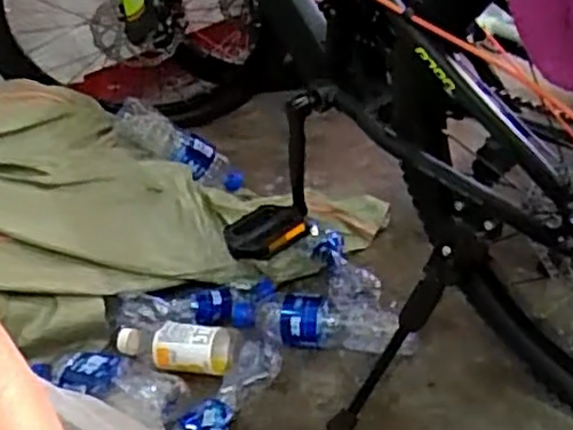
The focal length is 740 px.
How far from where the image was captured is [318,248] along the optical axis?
102.6 cm

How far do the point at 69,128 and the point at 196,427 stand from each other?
550 mm

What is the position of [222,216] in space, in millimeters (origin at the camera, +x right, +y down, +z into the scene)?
(-94, 2, 1082)

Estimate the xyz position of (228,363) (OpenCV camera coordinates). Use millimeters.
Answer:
(-69, 176, 883)

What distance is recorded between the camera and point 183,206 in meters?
1.047

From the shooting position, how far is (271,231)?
0.921 m

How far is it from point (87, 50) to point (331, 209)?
0.560 metres

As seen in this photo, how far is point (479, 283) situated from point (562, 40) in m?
0.346

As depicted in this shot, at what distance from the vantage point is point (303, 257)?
1037mm

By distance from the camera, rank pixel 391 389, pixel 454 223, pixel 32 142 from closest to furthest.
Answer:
pixel 454 223 < pixel 391 389 < pixel 32 142

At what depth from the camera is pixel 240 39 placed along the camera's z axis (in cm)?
141.8

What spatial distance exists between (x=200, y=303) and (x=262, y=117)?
59.1 cm

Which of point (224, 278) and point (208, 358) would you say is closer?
point (208, 358)

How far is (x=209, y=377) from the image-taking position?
2.896ft

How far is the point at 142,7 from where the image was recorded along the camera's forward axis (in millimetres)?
1147

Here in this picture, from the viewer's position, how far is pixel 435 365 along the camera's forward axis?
0.859 meters

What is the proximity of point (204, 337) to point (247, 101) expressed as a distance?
26.77 inches

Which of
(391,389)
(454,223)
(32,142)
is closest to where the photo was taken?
(454,223)

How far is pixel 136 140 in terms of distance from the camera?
45.62 inches

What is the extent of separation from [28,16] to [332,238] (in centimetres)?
65.3

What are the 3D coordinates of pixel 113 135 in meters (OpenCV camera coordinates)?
(-0.268, -0.123, 1.147)

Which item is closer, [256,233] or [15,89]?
[256,233]

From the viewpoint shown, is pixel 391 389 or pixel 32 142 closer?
pixel 391 389
